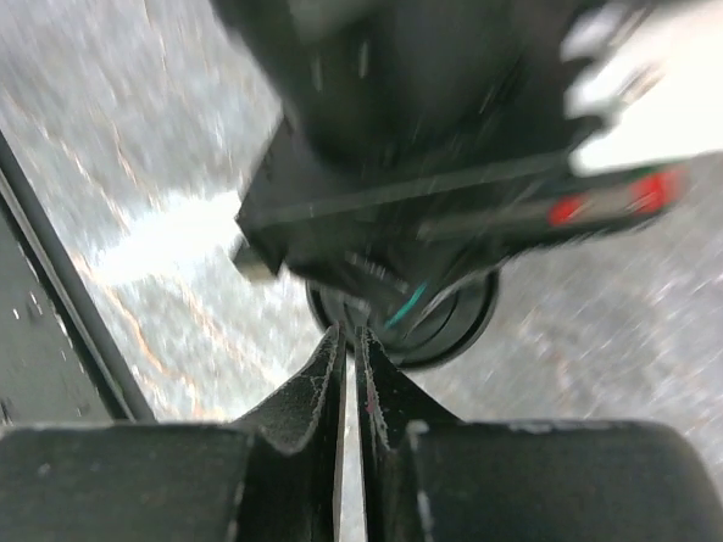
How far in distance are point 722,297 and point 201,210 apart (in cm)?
34.2

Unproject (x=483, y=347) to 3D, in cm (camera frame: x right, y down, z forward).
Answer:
(7.9, 5.0, 31.1)

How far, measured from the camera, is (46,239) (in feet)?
1.041

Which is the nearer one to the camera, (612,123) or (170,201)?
(612,123)

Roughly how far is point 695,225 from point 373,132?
29.8 centimetres

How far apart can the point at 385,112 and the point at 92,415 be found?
31.9cm

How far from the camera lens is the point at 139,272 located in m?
0.315

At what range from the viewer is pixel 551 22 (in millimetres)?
98

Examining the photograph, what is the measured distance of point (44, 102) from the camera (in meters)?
0.313

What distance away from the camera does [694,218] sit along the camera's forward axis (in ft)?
1.003

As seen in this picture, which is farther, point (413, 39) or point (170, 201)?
point (170, 201)

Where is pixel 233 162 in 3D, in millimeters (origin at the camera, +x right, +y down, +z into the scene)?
(-84, -71, 311)

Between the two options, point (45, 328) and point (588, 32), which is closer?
point (588, 32)

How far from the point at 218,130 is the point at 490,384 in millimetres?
243

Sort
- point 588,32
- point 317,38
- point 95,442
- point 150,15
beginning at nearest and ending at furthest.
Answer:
point 95,442 → point 317,38 → point 588,32 → point 150,15

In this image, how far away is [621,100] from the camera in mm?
87

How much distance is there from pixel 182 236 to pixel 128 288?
5.0cm

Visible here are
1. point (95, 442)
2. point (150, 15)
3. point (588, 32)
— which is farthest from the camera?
point (150, 15)

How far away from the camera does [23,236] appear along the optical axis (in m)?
0.317

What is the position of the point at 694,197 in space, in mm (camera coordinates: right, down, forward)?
(214, -47, 305)

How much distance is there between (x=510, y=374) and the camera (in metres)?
0.311

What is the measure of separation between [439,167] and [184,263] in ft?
0.842

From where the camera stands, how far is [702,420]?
0.309 meters
